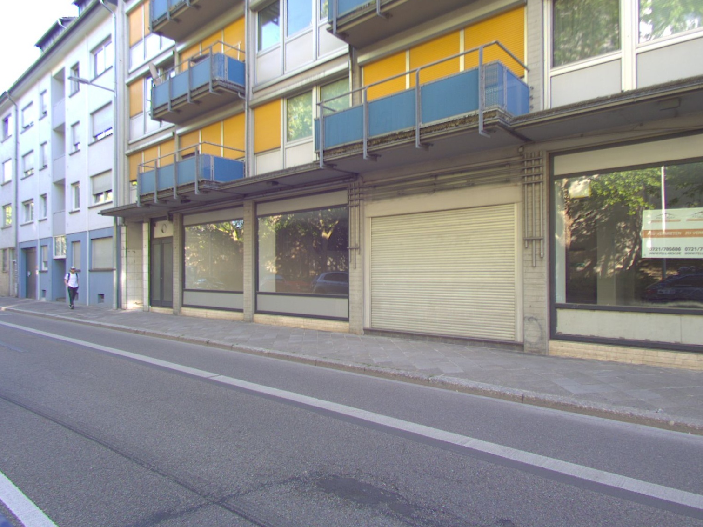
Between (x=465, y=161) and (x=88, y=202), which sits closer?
(x=465, y=161)

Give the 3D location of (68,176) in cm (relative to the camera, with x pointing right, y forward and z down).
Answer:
(-1389, 2247, -414)

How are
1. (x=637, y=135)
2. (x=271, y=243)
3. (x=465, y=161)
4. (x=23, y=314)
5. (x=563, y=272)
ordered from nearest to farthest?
(x=637, y=135) < (x=563, y=272) < (x=465, y=161) < (x=271, y=243) < (x=23, y=314)

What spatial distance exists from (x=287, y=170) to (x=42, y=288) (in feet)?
67.0

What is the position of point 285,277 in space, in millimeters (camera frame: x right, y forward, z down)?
(-2748, 19213, 572)

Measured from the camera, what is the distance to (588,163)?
7.56 meters

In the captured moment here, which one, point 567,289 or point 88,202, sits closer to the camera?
point 567,289

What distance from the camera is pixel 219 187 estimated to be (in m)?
12.4

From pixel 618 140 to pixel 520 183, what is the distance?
1.57 meters

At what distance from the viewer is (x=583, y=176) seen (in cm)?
794

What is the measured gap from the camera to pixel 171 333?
11.8m

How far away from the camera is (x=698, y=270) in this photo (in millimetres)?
17906

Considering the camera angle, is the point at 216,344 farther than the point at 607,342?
Yes

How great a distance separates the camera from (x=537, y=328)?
794 cm

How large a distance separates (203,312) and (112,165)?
874 centimetres

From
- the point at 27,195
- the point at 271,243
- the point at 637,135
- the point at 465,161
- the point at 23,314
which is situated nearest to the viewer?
the point at 637,135

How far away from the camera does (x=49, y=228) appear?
2439cm

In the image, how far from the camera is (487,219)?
8.68 m

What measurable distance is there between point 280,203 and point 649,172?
8284 mm

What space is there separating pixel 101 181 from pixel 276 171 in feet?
38.4

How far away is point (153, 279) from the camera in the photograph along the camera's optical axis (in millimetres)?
16927

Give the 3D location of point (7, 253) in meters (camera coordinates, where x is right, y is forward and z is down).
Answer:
(-22.66, 30.04, -0.63)

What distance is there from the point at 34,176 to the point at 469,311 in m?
27.4
